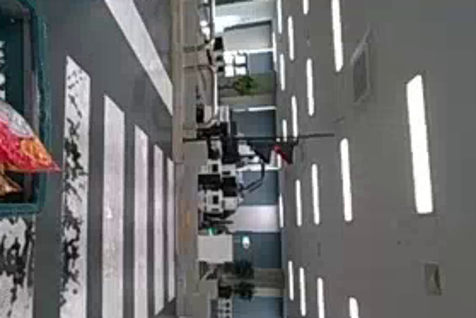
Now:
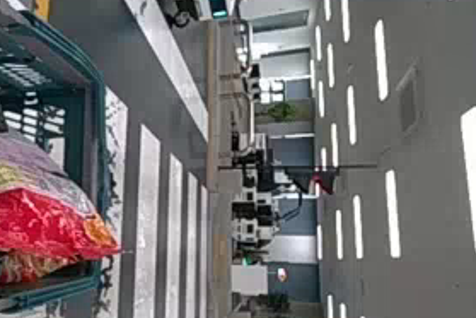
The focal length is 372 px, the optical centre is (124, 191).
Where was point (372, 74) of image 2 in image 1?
[329, 46]
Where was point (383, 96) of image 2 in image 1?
[338, 68]
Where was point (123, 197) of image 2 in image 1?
[88, 169]
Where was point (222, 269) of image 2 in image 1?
[189, 239]
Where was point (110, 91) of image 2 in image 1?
[71, 60]
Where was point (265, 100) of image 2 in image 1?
[229, 73]
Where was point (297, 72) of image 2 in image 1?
[260, 45]
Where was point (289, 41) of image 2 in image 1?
[251, 14]
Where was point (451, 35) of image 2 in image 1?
[399, 6]
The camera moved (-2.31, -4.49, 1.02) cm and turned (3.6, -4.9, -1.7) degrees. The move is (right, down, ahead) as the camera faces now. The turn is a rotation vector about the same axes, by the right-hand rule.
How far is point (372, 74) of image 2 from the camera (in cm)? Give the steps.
Match in image 1: (329, 46)
Lens distortion: small
Without the rotation = (329, 46) rotated by (-3.6, 4.9, 1.7) degrees = (371, 72)
Disparity in y = 72 − 74 = -2 px, too small to triangulate
Depth by eye ≈ 627.8 cm
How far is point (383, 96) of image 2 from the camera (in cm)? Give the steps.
Match in image 1: (338, 68)
Lens distortion: small
Without the rotation = (338, 68) rotated by (-3.6, 4.9, 1.7) degrees = (381, 94)
Disparity in x = 381 − 383 = -2 px, too small to triangulate
Depth by eye ≈ 566.3 cm
